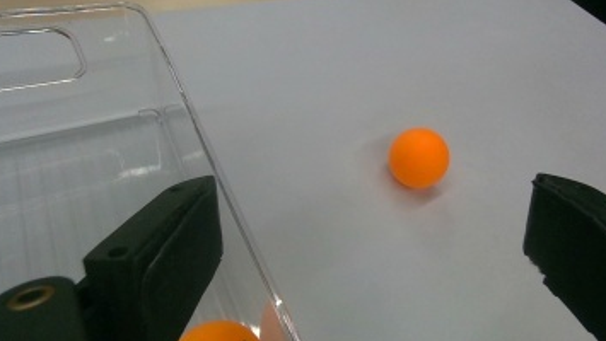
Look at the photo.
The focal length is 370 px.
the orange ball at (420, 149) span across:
0.037 meters
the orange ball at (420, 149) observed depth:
0.233 meters
